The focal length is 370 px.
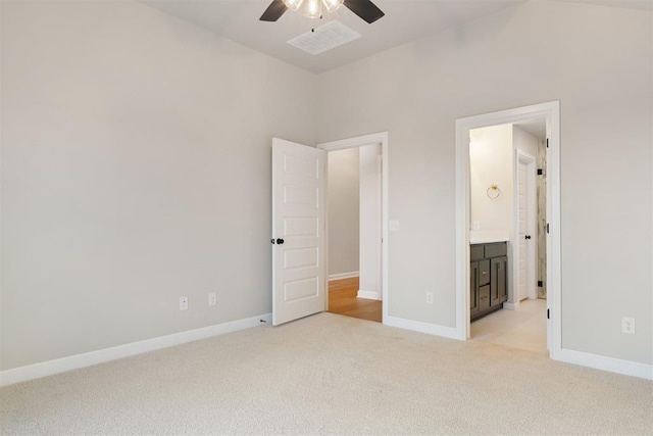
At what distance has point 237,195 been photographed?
3.88 metres

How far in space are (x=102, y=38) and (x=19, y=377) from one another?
2.56 meters

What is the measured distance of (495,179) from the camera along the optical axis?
5.21m

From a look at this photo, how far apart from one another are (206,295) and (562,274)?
313 cm

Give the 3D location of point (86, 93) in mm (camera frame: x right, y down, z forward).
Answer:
(-1849, -958, 2865)

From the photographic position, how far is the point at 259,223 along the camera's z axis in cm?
408

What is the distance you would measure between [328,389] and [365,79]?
3296mm

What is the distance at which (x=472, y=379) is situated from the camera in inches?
102

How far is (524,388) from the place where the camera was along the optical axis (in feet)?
8.02

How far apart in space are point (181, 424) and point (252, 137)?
2.84 meters

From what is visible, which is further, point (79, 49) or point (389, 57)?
point (389, 57)

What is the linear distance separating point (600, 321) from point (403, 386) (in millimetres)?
1619

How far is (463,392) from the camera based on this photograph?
238 centimetres

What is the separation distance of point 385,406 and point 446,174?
2258 millimetres

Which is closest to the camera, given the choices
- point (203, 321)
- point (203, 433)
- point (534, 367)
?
point (203, 433)

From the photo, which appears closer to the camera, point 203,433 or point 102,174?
point 203,433

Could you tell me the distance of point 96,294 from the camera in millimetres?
2916

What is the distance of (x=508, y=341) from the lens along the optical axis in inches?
137

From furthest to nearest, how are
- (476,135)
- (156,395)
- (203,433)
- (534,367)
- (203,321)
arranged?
1. (476,135)
2. (203,321)
3. (534,367)
4. (156,395)
5. (203,433)

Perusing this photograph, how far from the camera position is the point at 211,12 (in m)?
3.29

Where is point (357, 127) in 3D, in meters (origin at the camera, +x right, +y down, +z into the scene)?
(0.36, -1.06, 4.34)

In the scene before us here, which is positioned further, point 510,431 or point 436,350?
point 436,350

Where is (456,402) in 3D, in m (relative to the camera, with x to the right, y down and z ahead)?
(0.78, 1.11, 2.24)
